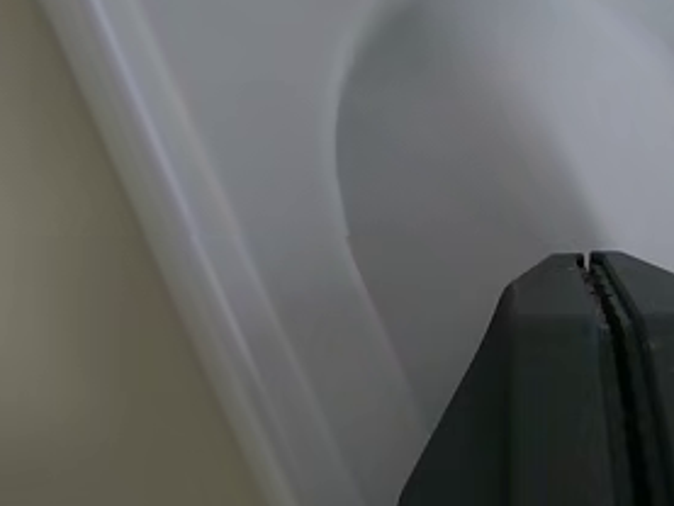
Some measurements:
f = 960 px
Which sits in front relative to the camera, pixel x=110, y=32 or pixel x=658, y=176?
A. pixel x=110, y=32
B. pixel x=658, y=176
A
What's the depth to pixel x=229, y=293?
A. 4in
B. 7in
A
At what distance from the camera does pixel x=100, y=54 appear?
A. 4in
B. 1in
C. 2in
A
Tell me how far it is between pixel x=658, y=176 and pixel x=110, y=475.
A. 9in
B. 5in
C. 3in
C
